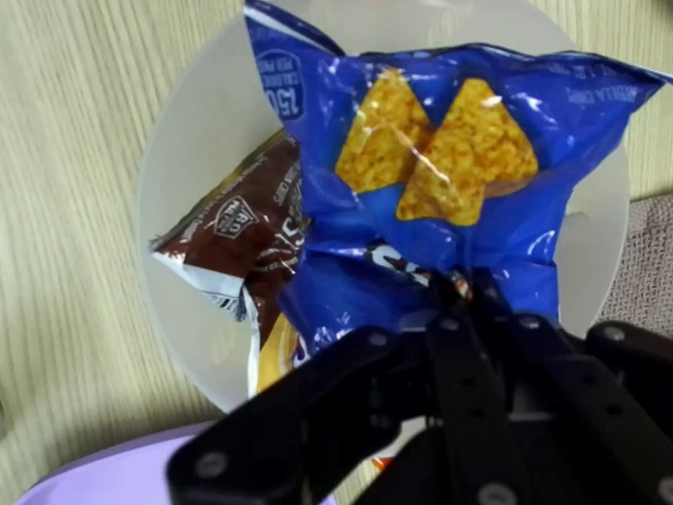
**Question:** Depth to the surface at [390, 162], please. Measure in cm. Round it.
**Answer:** 14 centimeters.

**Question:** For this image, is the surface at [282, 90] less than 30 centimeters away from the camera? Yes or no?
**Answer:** Yes.

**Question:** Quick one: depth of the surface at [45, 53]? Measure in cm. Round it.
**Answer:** 24 centimeters.

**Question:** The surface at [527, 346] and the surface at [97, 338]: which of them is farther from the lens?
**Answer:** The surface at [97, 338].

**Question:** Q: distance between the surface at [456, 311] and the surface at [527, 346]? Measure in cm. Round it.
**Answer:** 2 centimeters.

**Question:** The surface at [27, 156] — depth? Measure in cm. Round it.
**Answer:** 25 centimeters.

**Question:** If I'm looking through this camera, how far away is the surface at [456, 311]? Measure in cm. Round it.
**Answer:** 14 centimeters.

